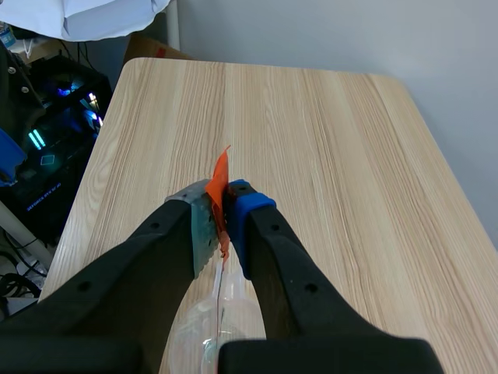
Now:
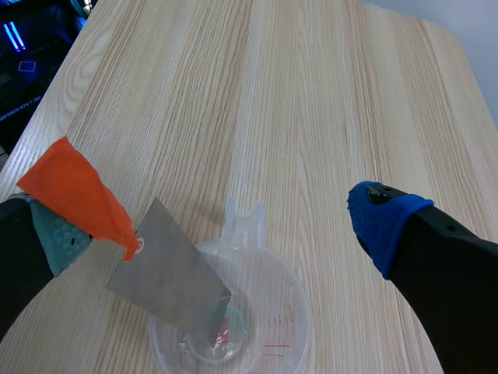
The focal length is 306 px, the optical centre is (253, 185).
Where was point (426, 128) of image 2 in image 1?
[381, 170]
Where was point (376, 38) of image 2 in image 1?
[331, 99]
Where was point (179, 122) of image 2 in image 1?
hidden
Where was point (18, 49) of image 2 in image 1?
[39, 147]
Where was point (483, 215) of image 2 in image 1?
[440, 236]
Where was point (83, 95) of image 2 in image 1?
[102, 195]
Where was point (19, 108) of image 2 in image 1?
[43, 197]
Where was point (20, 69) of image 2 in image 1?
[42, 163]
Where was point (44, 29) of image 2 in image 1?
[59, 126]
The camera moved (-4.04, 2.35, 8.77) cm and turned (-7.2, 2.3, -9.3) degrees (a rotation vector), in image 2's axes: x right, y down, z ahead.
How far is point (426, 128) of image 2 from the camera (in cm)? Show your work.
In image 1: (381, 170)
Lens distortion: small
Without the rotation = (381, 170) rotated by (7.2, -2.3, 9.3) degrees = (372, 152)
Disparity in x = 372 - 426 = -54 px
Pixels from centre = 372 - 253 = 119 px
Depth = (focal length * move right - pixels from centre * move ahead) / disparity = (306 * (-4.04) - 119 * 8.77) / (-54) = (-1236.24 - 1043.63) / (-54) = -2279.87 / (-54) = 42.2 cm
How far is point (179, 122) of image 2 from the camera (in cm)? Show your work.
In image 1: hidden, so can't triangulate
Depth by eye ~ 33.6 cm
